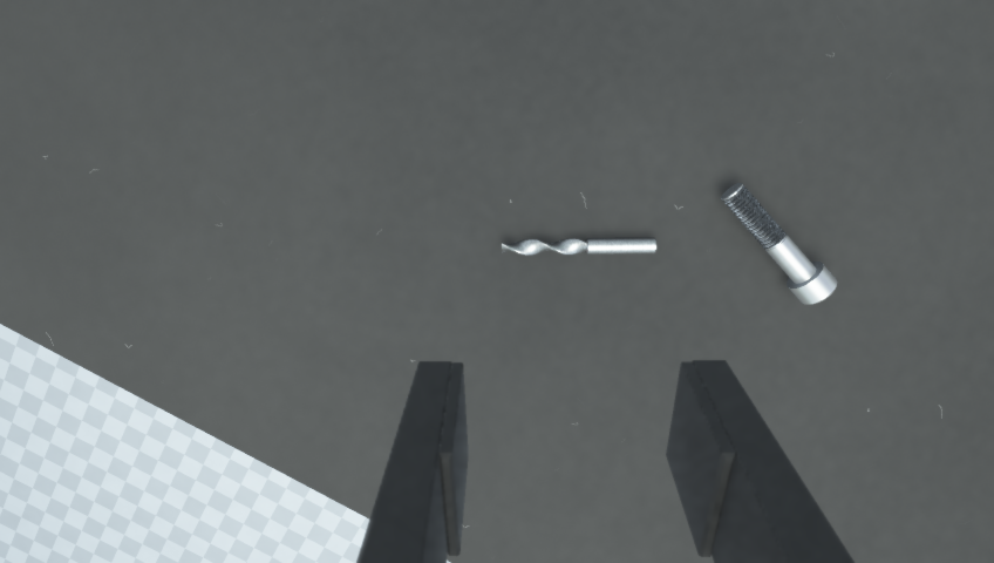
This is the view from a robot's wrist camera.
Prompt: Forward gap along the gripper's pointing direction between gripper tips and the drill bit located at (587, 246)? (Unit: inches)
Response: ~5.3 in

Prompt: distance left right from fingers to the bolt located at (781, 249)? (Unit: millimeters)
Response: right by 95 mm

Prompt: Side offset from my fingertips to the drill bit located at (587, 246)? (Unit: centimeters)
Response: right by 2.2 cm

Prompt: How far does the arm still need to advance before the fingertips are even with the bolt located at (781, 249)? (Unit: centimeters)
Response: ~12.4 cm

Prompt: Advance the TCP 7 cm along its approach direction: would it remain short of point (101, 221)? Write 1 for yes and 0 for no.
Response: 1

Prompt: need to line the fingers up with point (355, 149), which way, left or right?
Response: left

